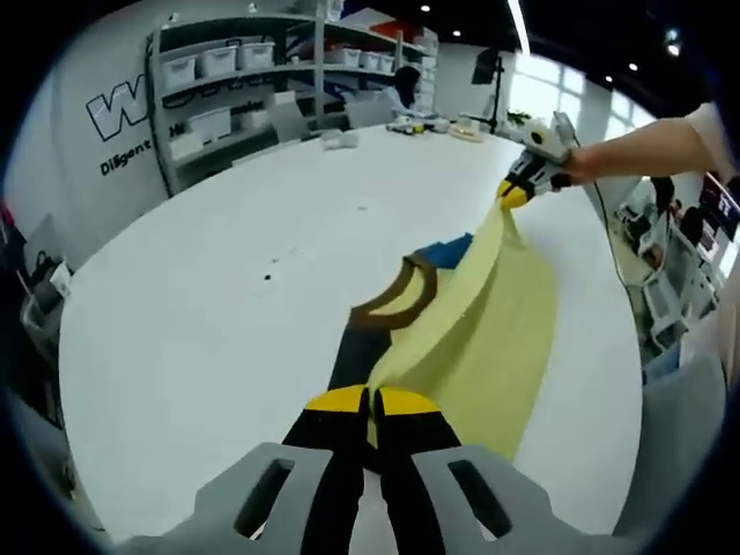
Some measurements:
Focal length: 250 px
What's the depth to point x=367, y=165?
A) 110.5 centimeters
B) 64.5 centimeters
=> B
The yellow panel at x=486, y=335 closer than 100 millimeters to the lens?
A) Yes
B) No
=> B
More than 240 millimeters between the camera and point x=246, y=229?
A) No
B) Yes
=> B
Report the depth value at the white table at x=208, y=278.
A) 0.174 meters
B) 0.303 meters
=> B
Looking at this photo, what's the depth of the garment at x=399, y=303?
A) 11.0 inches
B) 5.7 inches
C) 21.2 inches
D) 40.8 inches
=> A
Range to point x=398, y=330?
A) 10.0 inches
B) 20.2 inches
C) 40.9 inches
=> A
